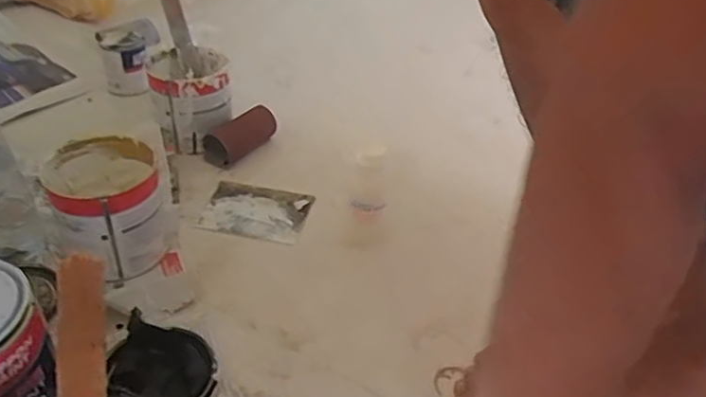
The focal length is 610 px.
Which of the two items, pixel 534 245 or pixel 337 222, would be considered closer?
pixel 534 245

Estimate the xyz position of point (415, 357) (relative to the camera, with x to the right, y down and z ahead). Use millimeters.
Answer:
(57, 144, 550)

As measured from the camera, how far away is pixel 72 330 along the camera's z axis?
0.341 m

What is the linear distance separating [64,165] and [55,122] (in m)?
0.275

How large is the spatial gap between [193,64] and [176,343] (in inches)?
15.94

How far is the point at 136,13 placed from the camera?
118.6 cm

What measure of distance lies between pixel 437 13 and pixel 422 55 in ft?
0.655

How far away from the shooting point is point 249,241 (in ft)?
2.148

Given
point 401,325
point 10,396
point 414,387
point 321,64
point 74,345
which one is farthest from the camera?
point 321,64

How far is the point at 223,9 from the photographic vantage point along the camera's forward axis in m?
1.274

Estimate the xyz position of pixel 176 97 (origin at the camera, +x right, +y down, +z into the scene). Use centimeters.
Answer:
(-21.3, -12.2, 72.6)

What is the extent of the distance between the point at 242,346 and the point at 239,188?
24.9 centimetres

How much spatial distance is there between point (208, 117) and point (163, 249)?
21.1 centimetres

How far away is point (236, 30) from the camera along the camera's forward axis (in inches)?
48.81

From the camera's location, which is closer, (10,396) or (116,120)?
(10,396)

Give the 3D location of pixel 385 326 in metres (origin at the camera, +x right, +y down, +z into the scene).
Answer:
(0.031, 0.122, 0.576)

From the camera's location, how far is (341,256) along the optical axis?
650 mm

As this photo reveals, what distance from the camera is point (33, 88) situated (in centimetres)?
89.2

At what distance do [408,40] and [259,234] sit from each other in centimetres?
63.8

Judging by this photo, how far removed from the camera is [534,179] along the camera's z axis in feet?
0.975

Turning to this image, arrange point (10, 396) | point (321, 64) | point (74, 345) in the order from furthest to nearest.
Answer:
point (321, 64) > point (10, 396) > point (74, 345)

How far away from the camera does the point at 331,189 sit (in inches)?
29.18

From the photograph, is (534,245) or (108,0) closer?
(534,245)
